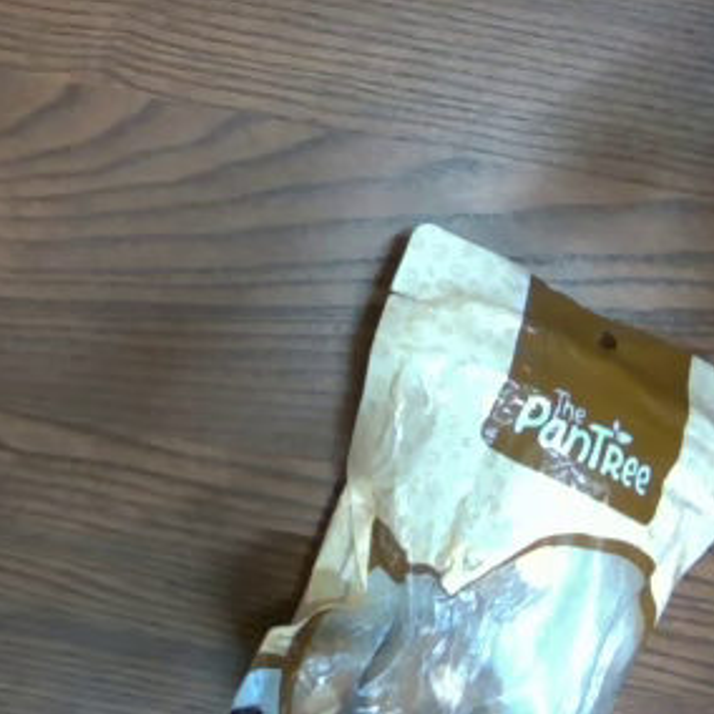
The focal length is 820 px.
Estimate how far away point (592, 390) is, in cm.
26.6
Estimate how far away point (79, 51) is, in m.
0.297
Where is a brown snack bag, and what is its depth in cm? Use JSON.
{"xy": [559, 446], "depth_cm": 26.0}
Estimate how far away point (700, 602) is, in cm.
29.8
